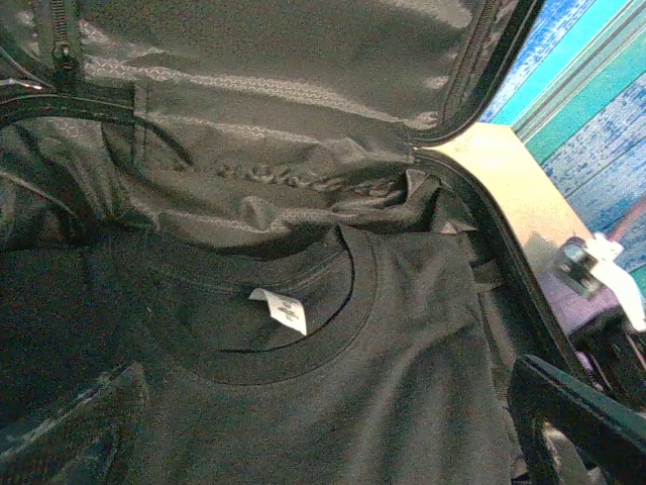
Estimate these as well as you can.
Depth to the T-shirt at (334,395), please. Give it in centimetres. 25
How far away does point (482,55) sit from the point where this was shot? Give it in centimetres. 34
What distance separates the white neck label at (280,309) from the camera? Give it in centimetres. 24
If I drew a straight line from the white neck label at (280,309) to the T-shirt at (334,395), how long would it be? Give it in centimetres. 7
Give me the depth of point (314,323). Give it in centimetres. 27
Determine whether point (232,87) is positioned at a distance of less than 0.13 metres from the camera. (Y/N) N
